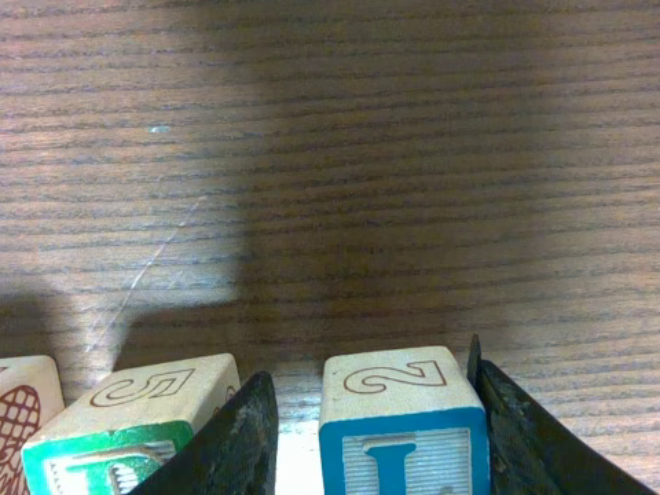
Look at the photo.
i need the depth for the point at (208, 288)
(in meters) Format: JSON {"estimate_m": 0.104}
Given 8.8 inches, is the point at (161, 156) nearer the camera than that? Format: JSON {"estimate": true}
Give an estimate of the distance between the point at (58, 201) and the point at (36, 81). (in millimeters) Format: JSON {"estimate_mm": 25}
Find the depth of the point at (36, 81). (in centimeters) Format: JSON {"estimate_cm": 9.9}
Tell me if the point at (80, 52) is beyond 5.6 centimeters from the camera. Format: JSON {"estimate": true}
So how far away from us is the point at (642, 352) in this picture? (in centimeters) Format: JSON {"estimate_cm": 10.3}
